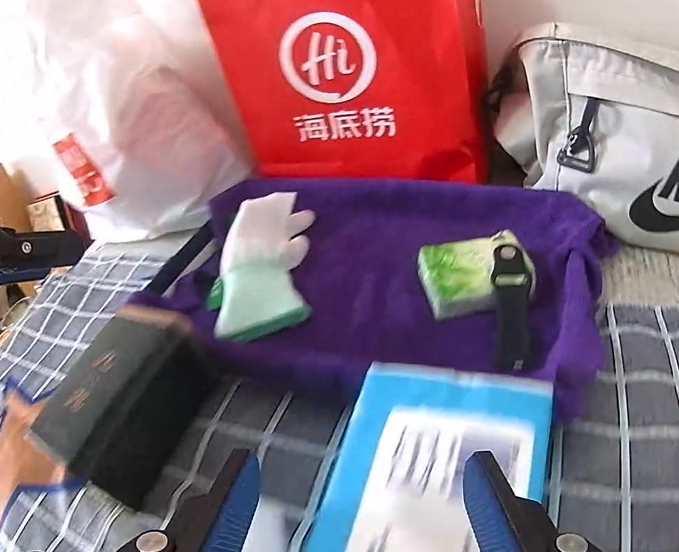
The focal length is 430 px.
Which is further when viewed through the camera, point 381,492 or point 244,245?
point 244,245

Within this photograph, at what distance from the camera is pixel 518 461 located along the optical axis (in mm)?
149

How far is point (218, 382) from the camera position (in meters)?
0.291

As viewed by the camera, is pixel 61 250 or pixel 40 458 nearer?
pixel 61 250

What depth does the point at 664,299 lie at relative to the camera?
0.261m

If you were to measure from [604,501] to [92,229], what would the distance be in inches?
24.17

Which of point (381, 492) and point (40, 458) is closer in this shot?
point (381, 492)

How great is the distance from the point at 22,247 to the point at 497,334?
27.2cm

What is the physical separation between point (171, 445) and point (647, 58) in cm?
44.2

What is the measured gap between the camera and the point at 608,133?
0.918 feet

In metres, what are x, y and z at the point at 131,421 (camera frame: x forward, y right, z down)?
(0.222, -0.123, 0.080)

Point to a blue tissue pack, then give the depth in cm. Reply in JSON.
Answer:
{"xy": [424, 538], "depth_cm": 13.4}

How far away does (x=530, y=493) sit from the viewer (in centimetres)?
13.8

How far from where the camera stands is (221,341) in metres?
0.274

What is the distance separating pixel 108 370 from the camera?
0.782ft

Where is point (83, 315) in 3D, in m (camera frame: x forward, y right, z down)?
(0.410, -0.278, 0.032)

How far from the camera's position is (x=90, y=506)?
0.231 meters

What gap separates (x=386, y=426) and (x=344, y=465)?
24 mm
